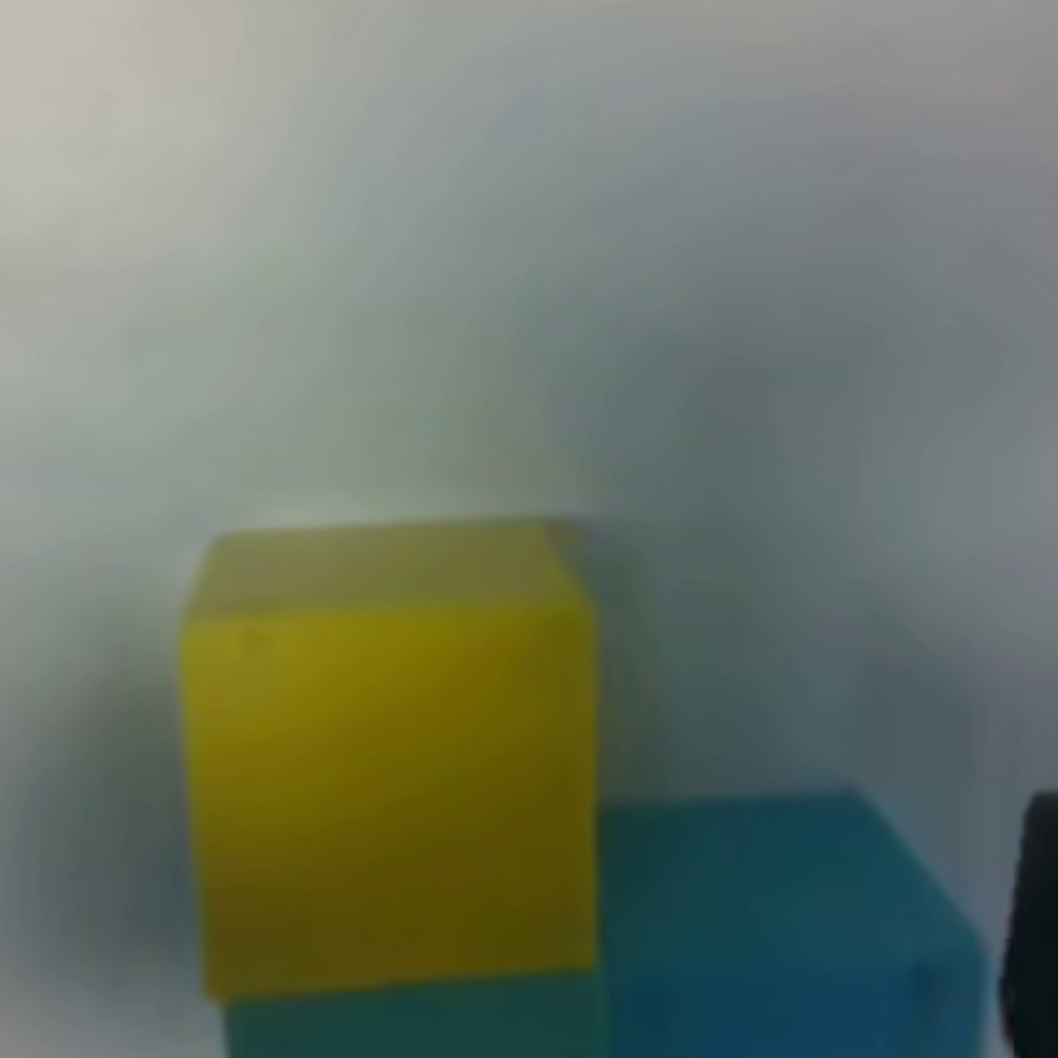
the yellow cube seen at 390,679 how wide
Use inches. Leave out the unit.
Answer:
1.6
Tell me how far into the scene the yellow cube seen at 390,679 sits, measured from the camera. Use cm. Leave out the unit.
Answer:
14.2
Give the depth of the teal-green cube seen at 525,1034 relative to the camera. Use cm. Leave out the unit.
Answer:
15.3
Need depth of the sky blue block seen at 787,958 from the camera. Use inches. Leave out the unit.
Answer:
6.2
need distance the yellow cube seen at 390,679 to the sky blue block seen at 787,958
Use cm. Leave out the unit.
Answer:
5.3
